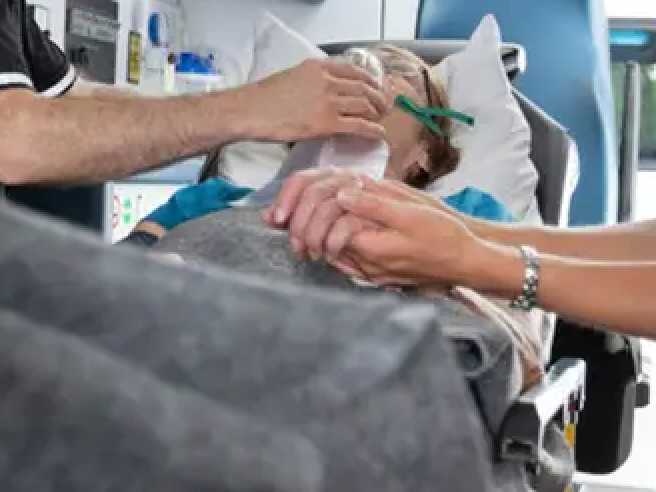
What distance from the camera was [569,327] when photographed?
102 inches

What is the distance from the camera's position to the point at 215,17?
5.22m

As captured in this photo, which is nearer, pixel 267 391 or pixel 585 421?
pixel 267 391

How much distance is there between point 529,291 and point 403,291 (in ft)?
1.05

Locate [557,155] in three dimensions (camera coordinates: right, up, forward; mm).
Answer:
(425, 172, 2822)

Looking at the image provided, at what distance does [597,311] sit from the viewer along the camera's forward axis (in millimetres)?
1444

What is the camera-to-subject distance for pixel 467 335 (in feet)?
5.15

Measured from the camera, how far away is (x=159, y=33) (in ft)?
15.7

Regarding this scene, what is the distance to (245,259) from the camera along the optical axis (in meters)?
2.00

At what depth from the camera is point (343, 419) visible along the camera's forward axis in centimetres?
61

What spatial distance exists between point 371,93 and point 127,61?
7.39ft

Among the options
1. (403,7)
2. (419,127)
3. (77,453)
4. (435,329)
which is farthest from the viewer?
(403,7)

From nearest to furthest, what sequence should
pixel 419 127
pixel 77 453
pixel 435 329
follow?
pixel 77 453 → pixel 435 329 → pixel 419 127

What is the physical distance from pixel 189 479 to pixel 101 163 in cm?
171

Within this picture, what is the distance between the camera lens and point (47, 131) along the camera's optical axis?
6.93 feet

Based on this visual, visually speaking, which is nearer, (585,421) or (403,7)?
(585,421)

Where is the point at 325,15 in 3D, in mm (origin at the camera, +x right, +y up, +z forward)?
(-12, 867, 5535)

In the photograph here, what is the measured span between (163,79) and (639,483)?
1919 millimetres

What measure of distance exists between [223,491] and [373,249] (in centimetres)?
96

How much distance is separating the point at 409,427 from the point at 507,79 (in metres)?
2.30

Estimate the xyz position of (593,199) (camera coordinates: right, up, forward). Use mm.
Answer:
(555, 102, 3198)

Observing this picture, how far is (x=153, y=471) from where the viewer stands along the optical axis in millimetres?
539
